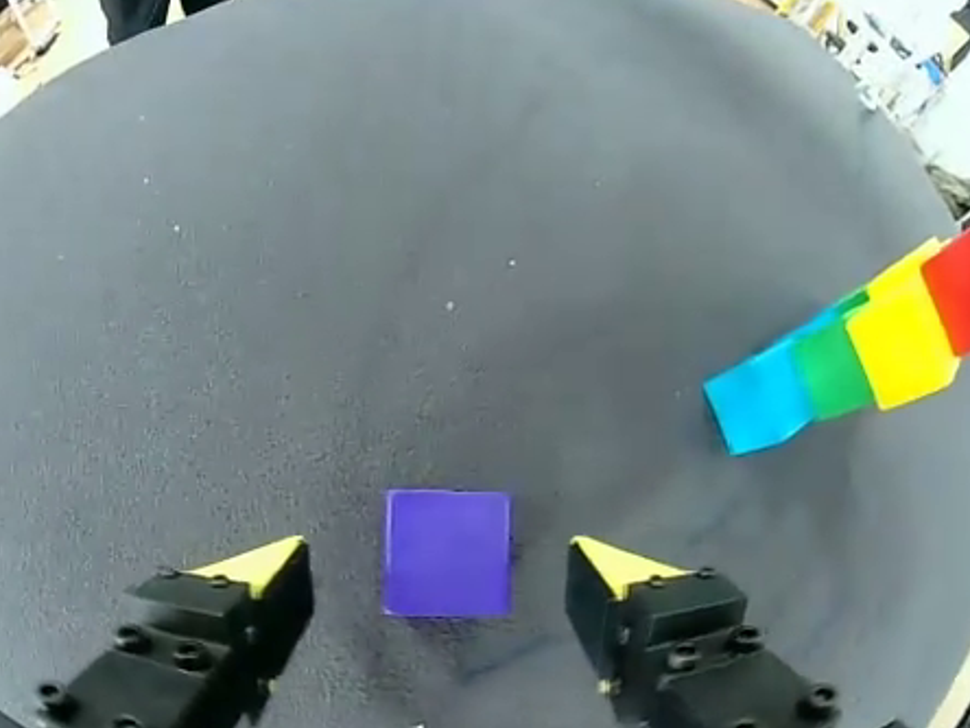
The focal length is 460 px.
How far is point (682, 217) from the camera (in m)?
0.176
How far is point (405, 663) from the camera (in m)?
0.114
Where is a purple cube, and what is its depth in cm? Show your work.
Pixel: (446, 549)
Edge pixels: (383, 553), (510, 553)
Size in pixels = 510 - 383 = 127 px
Real size ≈ 2.9 cm
Depth = focal length * real size / size in pixels = 460 * 2.9 / 127 = 10.5 cm
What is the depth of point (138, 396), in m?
0.126
